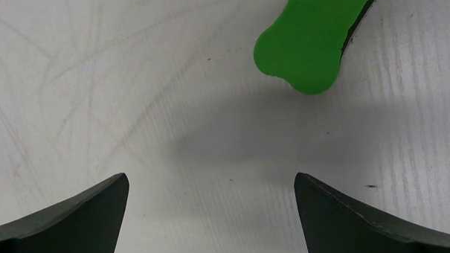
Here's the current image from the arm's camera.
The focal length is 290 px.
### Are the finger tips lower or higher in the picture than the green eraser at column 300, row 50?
lower

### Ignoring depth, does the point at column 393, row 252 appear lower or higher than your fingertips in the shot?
lower

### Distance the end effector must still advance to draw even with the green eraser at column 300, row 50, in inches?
1.4

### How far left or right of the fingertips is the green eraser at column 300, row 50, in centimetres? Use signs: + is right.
4.1

